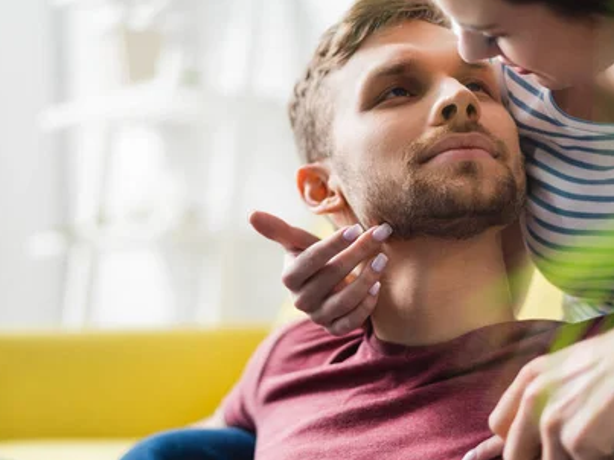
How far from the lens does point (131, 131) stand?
10.5 ft

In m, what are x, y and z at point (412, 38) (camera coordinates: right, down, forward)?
(0.11, -0.20, 1.00)

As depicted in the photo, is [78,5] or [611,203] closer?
[611,203]

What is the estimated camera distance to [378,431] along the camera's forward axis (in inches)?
34.6

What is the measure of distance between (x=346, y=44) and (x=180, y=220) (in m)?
1.75

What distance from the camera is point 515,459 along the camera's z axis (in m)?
0.71

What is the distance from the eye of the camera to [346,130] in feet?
3.32

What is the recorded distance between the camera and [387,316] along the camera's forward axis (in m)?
0.97

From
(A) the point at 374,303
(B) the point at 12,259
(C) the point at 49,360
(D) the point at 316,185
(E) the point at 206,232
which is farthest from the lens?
(B) the point at 12,259

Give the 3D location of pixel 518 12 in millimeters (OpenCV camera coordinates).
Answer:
(131, -134, 604)

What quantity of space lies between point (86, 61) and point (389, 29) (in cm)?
252

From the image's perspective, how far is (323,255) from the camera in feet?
2.89

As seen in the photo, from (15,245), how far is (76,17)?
83 centimetres

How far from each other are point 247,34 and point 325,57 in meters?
1.69

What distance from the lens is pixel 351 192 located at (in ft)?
3.31

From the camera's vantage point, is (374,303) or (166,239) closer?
(374,303)

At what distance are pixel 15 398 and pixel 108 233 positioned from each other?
113cm

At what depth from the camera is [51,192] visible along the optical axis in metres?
3.41

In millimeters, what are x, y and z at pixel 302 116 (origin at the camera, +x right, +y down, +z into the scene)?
(-5, -133, 1140)

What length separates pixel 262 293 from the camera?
2.82 meters

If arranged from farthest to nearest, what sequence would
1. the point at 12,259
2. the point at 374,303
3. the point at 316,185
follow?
the point at 12,259, the point at 316,185, the point at 374,303

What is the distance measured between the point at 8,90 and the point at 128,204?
0.61m
